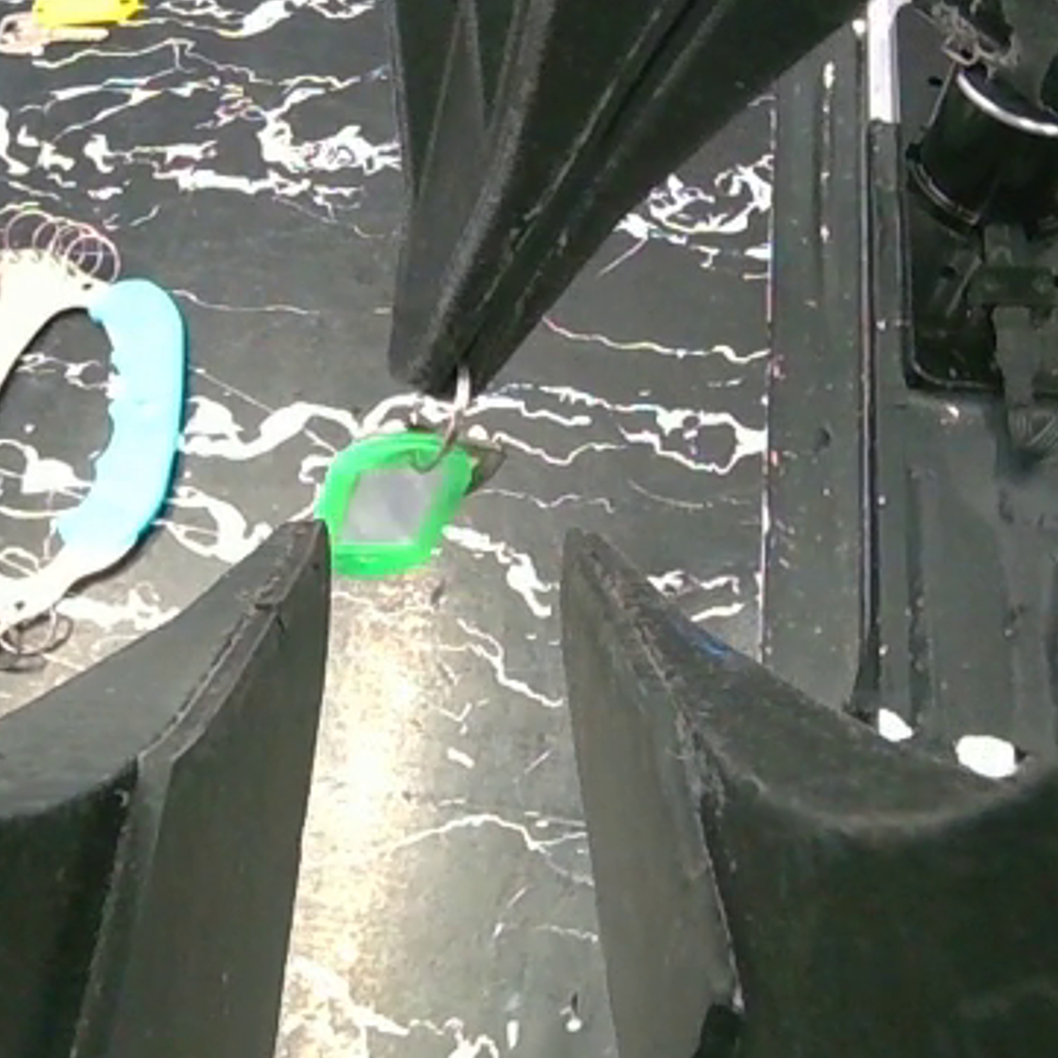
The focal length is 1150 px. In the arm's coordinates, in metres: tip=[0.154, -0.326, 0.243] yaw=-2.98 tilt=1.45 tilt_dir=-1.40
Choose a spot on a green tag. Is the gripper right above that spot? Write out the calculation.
Green tag: pixel (391, 499)
Where the gripper would land: (494, 891)
Error right in the picture ≈ -0.009 m
Error up in the picture ≈ 0.019 m
Picture right, in the arm's axes = (cos(yaw), sin(yaw)) = (cos(-2.98), sin(-2.98)) = (-0.987, -0.161)
Picture up, in the arm's axes = (-sin(yaw), cos(yaw)) = (0.161, -0.987)
Move = error right * picture right + error up * picture up = -0.009 * (-0.987, -0.161) + 0.019 * (0.161, -0.987) = (0.012, -0.017) m
Target = tip + move = (0.154, -0.326) + (0.012, -0.017) = (0.166, -0.343) m
Distance to move = sqrt(0.012^2 + (-0.017)^2) = 0.021 m
Lined up (within 0.02 m)? 0.021 >= 0.02, so no
